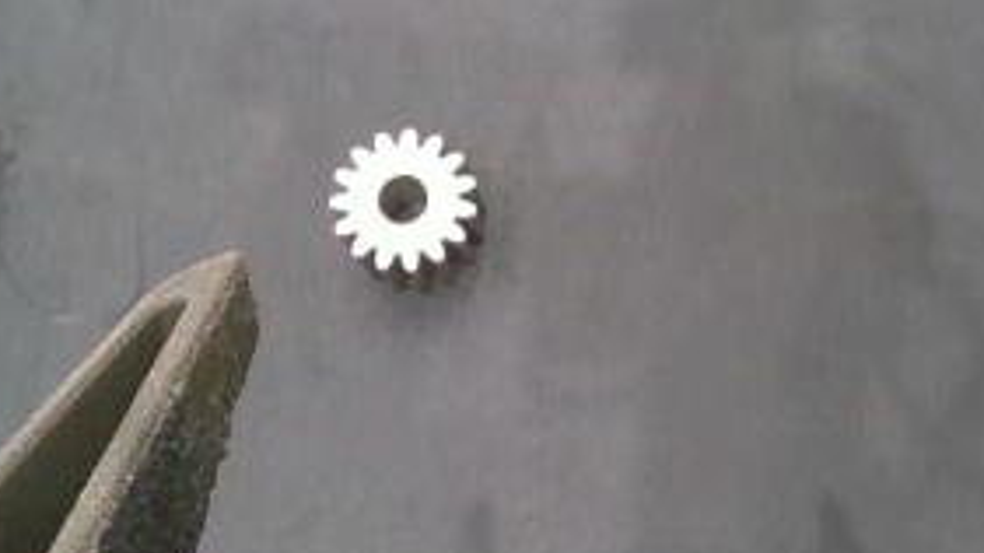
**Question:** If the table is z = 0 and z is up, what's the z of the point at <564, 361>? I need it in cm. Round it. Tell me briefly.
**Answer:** It's 0 cm up.

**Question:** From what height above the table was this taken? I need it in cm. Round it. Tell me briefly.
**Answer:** It's 33 cm up.

